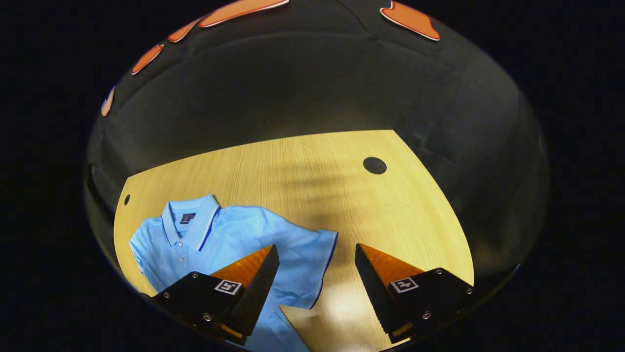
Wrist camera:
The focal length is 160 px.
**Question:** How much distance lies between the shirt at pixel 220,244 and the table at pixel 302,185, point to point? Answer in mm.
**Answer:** 187 mm

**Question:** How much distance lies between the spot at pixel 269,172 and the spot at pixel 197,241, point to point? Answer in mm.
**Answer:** 210 mm

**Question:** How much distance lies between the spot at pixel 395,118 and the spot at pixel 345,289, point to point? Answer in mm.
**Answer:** 439 mm

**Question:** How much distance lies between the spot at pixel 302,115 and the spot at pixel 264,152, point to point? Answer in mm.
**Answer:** 129 mm

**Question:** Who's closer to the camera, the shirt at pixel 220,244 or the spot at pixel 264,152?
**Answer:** the shirt at pixel 220,244

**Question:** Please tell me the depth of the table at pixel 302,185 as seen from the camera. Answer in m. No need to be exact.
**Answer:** 0.29 m

